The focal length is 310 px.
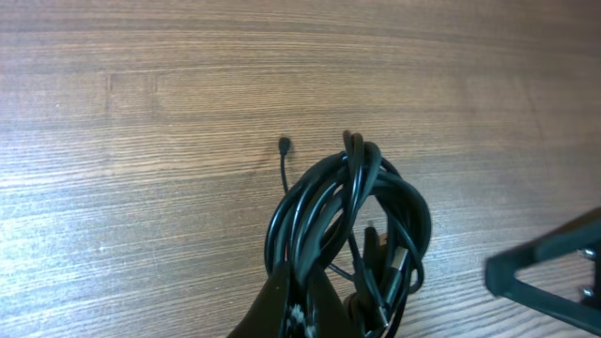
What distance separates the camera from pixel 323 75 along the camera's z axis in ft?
1.045

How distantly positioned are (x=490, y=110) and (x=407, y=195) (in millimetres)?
306

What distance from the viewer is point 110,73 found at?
0.264 m

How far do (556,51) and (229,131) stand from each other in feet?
1.575

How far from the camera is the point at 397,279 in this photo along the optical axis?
126mm

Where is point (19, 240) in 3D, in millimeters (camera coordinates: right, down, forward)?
(-197, 50, 210)

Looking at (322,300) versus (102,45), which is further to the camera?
(102,45)

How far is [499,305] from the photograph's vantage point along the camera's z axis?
0.285m

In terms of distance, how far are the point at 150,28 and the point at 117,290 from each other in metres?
0.232

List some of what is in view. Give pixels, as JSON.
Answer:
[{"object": "cables", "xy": [349, 215]}]

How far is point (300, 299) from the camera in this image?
0.274 feet

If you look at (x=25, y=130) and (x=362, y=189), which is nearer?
(x=362, y=189)

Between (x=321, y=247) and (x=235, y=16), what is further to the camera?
(x=235, y=16)

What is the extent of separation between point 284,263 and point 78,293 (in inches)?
7.88

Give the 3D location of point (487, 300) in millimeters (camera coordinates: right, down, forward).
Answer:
(175, 123, 283)

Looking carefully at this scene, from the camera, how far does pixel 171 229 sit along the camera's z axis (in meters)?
0.236

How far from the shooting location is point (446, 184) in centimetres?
31.3

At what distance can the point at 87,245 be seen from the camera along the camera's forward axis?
0.219 m
